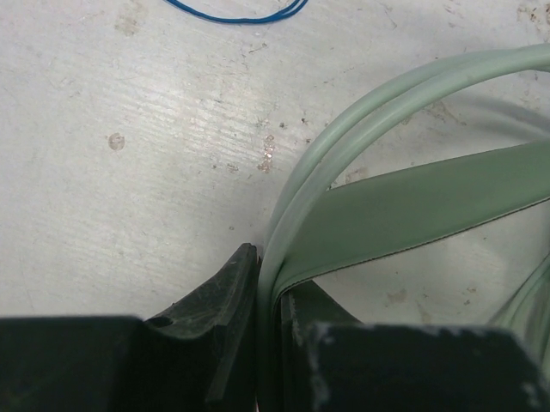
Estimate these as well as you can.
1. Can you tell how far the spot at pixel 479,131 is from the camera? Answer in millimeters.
Around 159 millimeters.
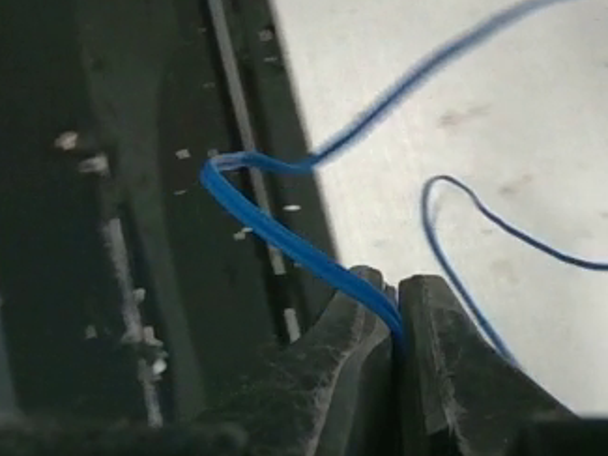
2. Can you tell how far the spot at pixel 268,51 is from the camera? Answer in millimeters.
Around 351 millimeters.
